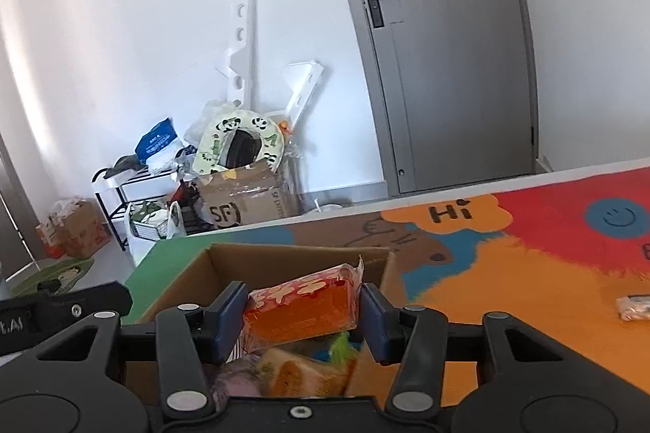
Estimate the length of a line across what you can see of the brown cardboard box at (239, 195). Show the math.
Physical span ≈ 41.5 cm
Opposite edges: (204, 203), (290, 185)
Apparent span = √((290 - 204)² + (203 - 185)²) = 88 px
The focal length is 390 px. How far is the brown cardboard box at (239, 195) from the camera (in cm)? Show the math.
Distance from the camera = focal length · physical span / apparent span = 390 · 41.5 / 88 = 183.9 cm
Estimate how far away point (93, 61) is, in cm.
186.5
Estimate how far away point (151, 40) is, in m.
1.782
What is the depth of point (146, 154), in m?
1.936
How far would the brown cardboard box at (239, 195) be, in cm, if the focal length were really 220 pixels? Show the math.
Distance from the camera = focal length · physical span / apparent span = 220 · 41.5 / 88 = 103.8 cm
